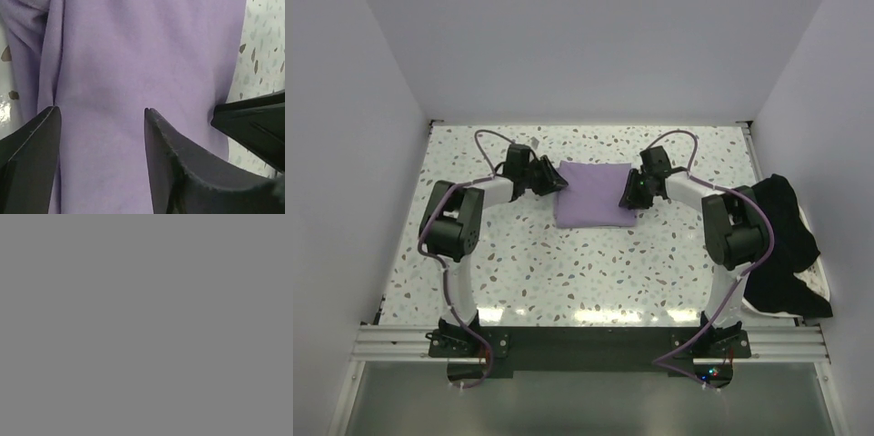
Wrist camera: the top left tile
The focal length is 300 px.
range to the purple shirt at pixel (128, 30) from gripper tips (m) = 0.067
